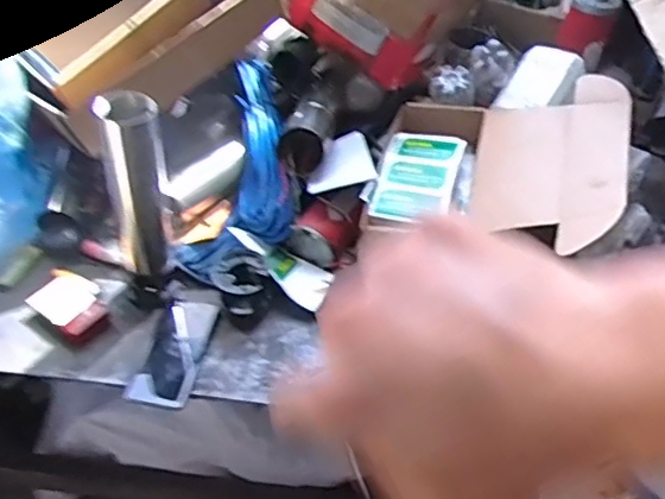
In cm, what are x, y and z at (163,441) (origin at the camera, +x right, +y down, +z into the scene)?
(-30.2, 34.2, 119.9)

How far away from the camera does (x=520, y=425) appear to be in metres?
0.19

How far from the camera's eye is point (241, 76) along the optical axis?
42.13 inches

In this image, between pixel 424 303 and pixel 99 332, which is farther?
pixel 99 332

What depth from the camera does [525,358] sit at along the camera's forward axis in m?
0.19

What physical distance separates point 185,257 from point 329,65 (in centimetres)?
53.6

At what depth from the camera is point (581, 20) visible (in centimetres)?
111.9

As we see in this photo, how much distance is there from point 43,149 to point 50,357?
0.46 metres

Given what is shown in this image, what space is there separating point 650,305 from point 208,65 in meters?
1.10

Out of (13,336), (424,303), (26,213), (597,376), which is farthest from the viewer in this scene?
(26,213)

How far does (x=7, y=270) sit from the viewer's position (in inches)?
37.41

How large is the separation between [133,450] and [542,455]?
3.724 ft

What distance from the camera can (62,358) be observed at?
2.778ft

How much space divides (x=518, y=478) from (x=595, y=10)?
1.04m

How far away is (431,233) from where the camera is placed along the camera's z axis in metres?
0.22

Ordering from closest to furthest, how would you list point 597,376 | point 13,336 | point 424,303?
point 597,376 < point 424,303 < point 13,336

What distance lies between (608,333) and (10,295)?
91.0cm

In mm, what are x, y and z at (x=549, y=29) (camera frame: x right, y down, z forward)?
(372, -378, 1155)

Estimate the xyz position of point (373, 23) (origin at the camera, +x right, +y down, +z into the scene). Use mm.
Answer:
(64, -352, 1045)

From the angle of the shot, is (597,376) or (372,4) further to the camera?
(372,4)

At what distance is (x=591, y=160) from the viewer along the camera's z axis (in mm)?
830

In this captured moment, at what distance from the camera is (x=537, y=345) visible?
0.622 ft
